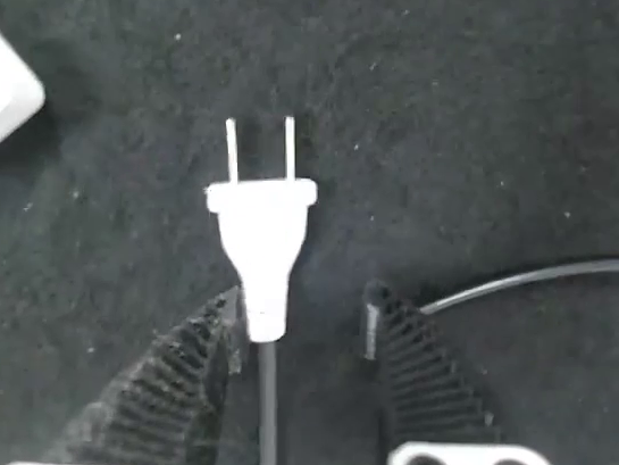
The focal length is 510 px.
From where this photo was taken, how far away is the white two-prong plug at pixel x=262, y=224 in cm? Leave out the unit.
11
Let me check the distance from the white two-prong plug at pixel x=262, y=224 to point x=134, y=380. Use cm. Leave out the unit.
4
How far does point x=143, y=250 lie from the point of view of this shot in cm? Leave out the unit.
12
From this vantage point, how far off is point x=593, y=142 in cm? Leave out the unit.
13
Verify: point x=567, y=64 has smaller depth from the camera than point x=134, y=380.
no
